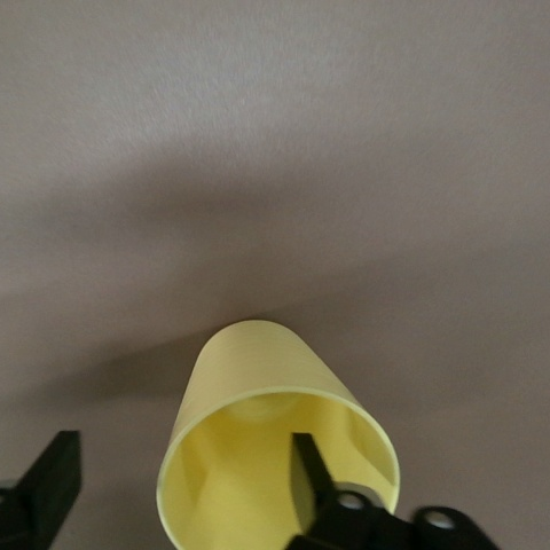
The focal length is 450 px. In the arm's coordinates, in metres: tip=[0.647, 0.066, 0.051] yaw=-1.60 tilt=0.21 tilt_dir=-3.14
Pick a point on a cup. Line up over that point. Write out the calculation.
Cup: pixel (257, 377)
Where the gripper would land: (186, 447)
Error right in the image ≈ 0.024 m
Error up in the image ≈ 0.038 m
Image right, in the arm's axes = (cos(yaw), sin(yaw)) = (cos(-1.60), sin(-1.60)) = (-0.029, -1.000)
Image up, in the arm's axes = (-sin(yaw), cos(yaw)) = (1.000, -0.029)
Move = error right × image right + error up × image up = 0.024 × (-0.029, -1.000) + 0.038 × (1.000, -0.029) = (0.037, -0.025) m
Target = tip + move = (0.647, 0.066) + (0.037, -0.025) = (0.684, 0.041) m
Length of the move = √(0.037² + (-0.025)²) = 0.045 m
Lined up already (within 0.02 m)? 0.045 ≥ 0.02, so no
